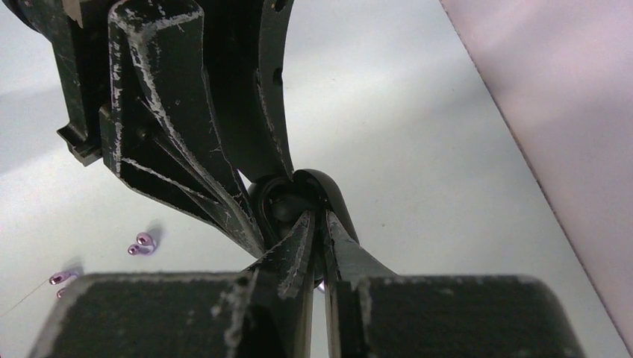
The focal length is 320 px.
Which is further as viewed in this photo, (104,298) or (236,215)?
(236,215)

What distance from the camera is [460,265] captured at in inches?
17.22

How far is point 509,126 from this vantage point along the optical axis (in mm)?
497

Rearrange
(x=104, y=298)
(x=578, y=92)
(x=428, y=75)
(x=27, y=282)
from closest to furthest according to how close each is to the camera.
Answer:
(x=104, y=298), (x=27, y=282), (x=578, y=92), (x=428, y=75)

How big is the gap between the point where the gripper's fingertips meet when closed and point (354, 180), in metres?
0.29

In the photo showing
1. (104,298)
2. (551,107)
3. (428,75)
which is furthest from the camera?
(428,75)

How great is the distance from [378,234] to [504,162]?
0.747ft

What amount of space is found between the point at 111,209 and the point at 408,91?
42.9 centimetres

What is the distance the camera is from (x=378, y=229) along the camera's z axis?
1.410 feet

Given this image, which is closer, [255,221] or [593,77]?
[255,221]

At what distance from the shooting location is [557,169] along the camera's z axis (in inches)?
17.74

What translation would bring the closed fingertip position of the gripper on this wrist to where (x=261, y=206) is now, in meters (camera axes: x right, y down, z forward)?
(-0.026, -0.005, 0.001)

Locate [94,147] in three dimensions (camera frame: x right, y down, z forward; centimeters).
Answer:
(-9.9, -1.5, 14.1)

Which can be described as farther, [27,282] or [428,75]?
[428,75]

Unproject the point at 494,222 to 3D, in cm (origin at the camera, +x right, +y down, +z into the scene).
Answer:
(25.1, 6.0, 45.7)

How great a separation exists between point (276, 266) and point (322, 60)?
430 millimetres

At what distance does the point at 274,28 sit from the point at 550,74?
0.43 m

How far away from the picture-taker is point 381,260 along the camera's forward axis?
423 mm

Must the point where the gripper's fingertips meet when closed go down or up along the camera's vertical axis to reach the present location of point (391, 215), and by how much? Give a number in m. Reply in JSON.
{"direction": "down", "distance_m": 0.030}

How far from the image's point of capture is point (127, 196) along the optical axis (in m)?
0.39

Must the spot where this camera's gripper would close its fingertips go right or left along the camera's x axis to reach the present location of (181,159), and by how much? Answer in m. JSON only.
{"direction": "left", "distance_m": 0.059}

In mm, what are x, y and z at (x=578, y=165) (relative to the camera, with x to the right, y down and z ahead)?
(344, -19, 423)

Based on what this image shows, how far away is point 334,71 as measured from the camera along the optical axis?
465 mm

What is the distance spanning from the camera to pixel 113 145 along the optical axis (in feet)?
0.42

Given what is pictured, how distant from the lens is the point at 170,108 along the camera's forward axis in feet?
0.33

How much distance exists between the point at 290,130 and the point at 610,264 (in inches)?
18.57

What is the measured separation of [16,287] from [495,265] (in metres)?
0.59
